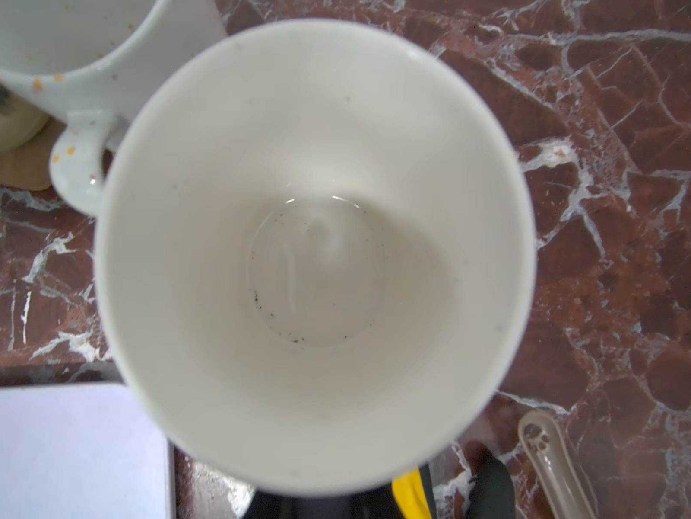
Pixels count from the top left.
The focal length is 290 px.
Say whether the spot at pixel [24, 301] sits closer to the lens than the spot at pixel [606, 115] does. Yep.
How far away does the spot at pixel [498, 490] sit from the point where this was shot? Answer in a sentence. The z-distance from the camera to the spot at pixel [498, 490] is 16.6 centimeters.
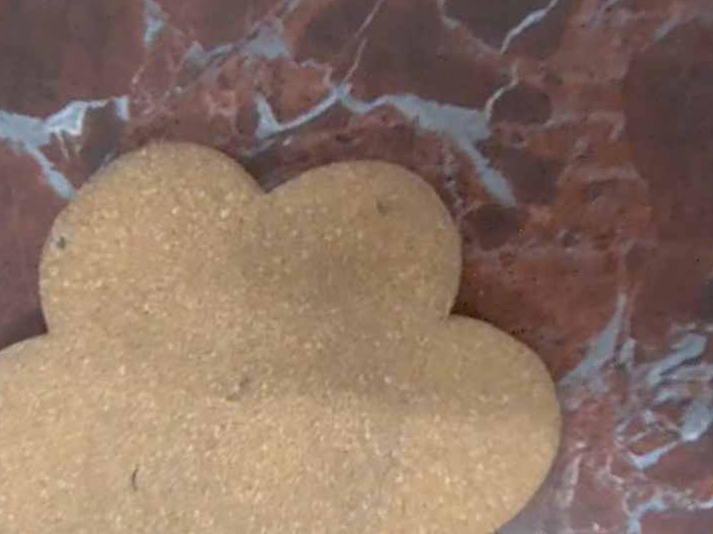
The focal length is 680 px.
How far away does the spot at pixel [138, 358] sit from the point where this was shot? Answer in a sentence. The z-distance from the camera to the spot at pixel [138, 358] is 13.7 centimeters.
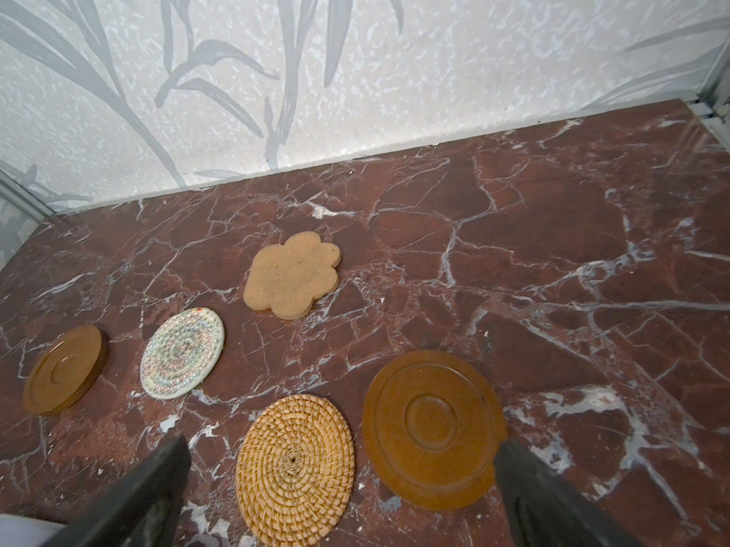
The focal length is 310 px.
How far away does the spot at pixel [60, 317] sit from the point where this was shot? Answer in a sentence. The z-distance from the camera to the spot at pixel [60, 317] is 42.9 centimeters.
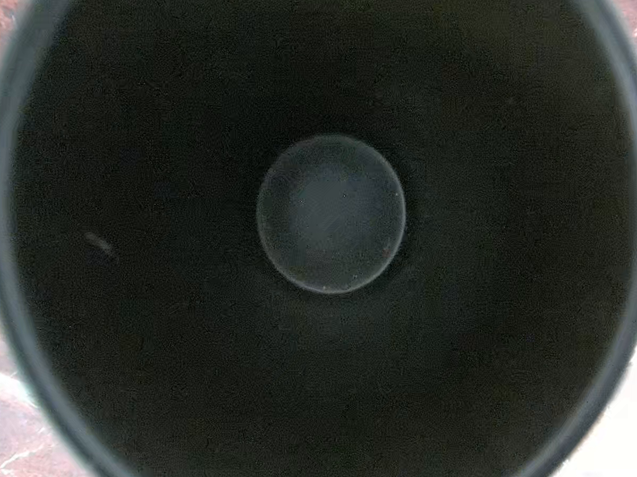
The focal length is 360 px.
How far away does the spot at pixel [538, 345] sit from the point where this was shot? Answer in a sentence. The z-distance from the camera to the spot at pixel [538, 345] is 6.1 centimeters.
